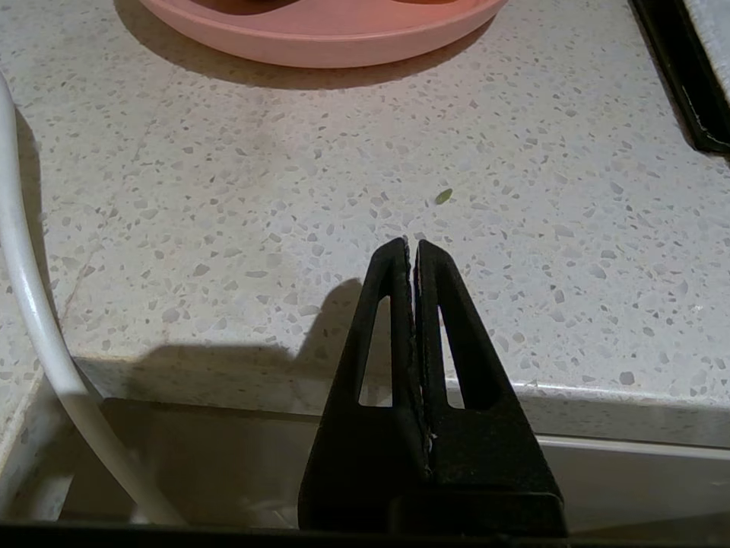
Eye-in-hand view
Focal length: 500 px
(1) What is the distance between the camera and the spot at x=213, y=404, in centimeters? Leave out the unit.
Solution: 16.6
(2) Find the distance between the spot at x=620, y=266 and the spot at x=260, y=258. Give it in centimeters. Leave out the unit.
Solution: 12.9
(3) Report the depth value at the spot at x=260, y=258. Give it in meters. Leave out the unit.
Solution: 0.174
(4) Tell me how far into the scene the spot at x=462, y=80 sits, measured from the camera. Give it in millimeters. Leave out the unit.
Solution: 233
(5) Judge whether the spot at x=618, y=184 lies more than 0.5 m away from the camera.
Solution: nope
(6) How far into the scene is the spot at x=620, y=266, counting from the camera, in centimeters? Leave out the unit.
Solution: 17.9
